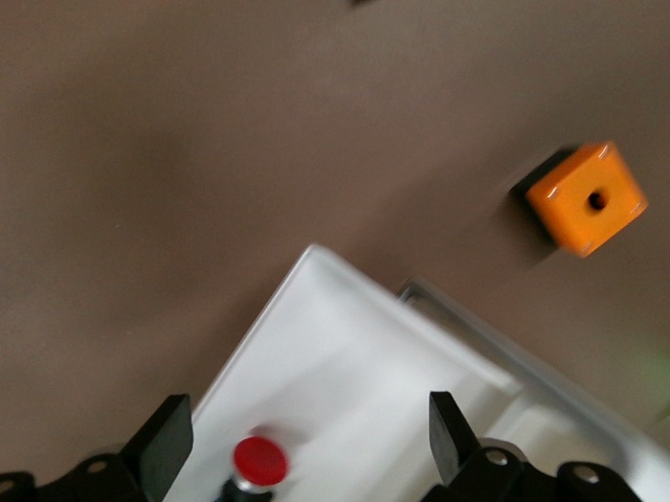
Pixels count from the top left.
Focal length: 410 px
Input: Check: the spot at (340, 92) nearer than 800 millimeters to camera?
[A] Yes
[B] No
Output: A
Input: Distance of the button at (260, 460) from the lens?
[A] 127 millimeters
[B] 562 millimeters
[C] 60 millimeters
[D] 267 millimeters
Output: D
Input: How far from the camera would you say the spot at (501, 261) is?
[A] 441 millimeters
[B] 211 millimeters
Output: A
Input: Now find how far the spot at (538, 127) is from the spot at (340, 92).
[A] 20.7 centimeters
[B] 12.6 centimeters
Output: A
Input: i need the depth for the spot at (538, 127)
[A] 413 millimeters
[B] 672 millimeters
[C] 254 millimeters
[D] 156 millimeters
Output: A
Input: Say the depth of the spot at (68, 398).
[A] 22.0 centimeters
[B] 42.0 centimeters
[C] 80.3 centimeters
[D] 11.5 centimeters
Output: B
